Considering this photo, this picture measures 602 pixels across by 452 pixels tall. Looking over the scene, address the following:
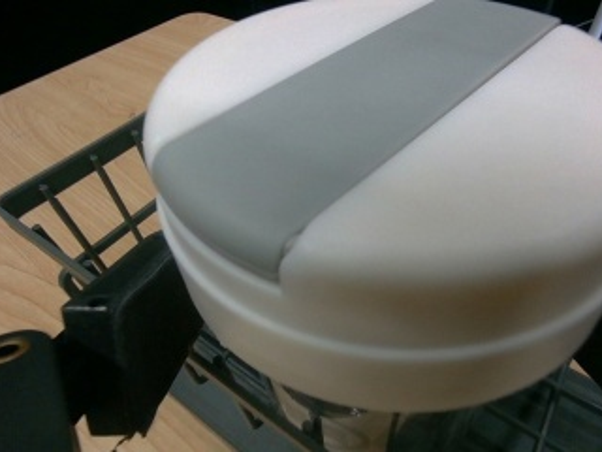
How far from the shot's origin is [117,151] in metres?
0.169

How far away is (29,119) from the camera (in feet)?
1.244

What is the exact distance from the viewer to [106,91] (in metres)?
0.406

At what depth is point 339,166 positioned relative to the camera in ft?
0.146

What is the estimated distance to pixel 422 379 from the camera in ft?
0.142

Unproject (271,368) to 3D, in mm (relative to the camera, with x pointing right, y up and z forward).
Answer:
(-4, -18, 51)

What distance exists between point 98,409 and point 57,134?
1.163 ft

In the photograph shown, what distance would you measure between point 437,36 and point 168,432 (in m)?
0.191

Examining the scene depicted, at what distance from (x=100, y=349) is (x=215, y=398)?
0.450ft

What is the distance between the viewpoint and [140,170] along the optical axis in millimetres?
316

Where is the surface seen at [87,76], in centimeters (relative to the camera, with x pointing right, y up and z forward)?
(-21.7, 15.3, 43.1)

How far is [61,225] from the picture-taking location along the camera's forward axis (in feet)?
0.929

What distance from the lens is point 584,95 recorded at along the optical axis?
50 millimetres

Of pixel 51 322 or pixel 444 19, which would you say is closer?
pixel 444 19

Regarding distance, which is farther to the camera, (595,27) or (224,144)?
(595,27)

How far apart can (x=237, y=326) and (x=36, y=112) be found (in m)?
0.425

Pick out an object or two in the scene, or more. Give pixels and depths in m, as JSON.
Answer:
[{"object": "white container", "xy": [412, 202], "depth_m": 0.040}]

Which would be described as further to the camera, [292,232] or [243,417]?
[243,417]
